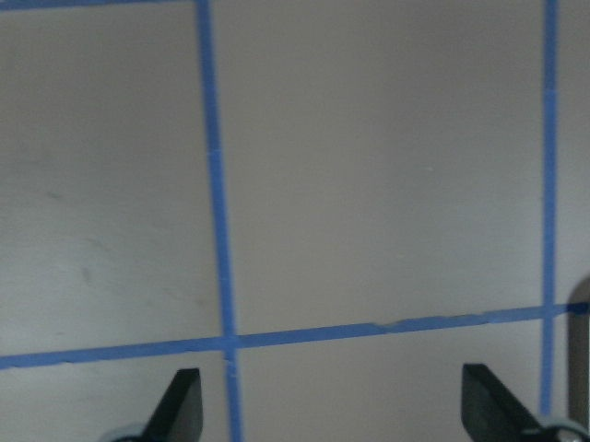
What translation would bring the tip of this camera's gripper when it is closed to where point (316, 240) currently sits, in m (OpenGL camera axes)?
(0.002, 0.045, -0.143)

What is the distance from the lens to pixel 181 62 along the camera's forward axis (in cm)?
27.9

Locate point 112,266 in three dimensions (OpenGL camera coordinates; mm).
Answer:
(-127, -31, -296)

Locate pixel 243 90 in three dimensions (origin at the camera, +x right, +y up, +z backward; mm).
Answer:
(-35, 88, -285)

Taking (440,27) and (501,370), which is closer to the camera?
(440,27)

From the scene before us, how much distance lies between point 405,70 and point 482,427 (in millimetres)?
232

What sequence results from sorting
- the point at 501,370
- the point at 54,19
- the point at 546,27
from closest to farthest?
1. the point at 54,19
2. the point at 546,27
3. the point at 501,370

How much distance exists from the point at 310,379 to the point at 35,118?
0.262 m

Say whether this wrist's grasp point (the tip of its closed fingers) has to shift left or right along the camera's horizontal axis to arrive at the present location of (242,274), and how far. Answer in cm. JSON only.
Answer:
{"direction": "left", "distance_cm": 5.0}

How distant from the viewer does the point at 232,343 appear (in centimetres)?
31.0

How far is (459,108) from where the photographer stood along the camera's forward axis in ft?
0.975

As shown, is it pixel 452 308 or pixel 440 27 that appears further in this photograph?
pixel 452 308

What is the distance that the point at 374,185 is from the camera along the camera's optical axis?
30.1 centimetres

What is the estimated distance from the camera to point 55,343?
301 mm

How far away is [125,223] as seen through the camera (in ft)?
0.959

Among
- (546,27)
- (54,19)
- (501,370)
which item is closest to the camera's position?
(54,19)

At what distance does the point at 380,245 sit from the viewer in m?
0.308

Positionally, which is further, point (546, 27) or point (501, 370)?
point (501, 370)

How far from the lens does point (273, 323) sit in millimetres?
310

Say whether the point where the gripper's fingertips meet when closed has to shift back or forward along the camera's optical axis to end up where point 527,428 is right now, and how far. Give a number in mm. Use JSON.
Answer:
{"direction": "back", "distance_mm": 52}

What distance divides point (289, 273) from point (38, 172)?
0.181m

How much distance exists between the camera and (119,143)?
0.932 feet

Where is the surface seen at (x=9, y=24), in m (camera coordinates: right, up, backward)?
(-0.181, 0.125, -0.269)

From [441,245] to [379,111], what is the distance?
0.106 m

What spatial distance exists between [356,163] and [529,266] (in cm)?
15.3

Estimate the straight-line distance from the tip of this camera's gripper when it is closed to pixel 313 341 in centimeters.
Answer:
15.7
